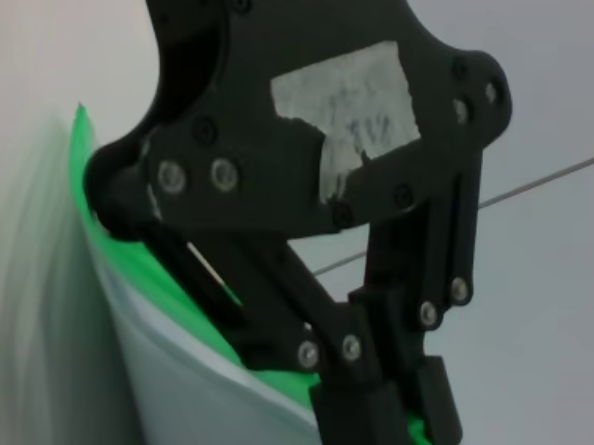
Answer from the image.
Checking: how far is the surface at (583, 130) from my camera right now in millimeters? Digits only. 561
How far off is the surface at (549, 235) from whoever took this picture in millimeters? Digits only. 544
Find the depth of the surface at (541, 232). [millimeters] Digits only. 545
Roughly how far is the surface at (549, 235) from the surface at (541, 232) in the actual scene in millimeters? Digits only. 5
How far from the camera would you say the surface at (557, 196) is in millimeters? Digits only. 551
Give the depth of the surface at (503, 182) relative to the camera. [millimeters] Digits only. 561
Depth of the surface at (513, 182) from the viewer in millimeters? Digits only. 560
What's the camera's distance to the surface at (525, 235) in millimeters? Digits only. 547
